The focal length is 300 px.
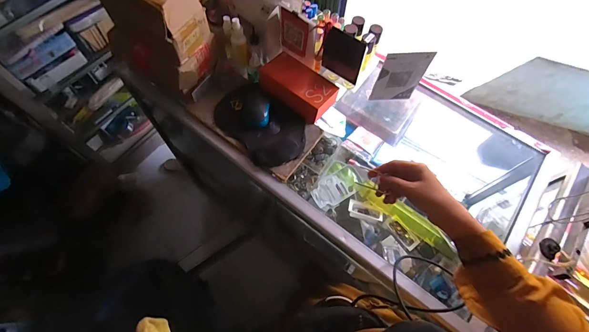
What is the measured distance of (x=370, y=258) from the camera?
57.1 centimetres

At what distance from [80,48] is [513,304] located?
1376 mm

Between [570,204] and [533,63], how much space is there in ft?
4.062

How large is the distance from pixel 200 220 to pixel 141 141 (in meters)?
0.506

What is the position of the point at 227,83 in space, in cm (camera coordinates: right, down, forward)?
(-16.2, -19.8, 71.3)

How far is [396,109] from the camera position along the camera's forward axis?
3.767ft

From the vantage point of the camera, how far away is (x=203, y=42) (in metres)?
0.645

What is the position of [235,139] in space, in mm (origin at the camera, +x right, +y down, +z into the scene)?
(-132, -60, 663)

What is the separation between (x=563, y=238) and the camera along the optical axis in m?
0.607

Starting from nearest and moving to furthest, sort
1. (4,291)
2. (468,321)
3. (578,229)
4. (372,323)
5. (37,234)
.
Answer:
(372,323)
(468,321)
(578,229)
(4,291)
(37,234)

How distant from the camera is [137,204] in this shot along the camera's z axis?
1426 mm

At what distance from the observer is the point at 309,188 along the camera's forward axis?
2.550 ft

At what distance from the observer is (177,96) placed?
0.689m

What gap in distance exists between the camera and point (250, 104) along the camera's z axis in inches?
27.26

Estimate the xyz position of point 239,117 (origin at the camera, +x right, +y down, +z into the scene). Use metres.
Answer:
(-0.127, -0.112, 0.686)

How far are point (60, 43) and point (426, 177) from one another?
122.9cm

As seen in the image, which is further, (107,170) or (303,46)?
(107,170)

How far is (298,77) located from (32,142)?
87.7 cm

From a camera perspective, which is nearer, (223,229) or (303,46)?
(303,46)

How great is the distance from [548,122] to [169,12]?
7.154ft

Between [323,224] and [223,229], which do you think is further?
[223,229]

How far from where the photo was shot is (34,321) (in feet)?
3.357

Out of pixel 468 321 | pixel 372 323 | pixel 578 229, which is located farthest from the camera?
pixel 578 229
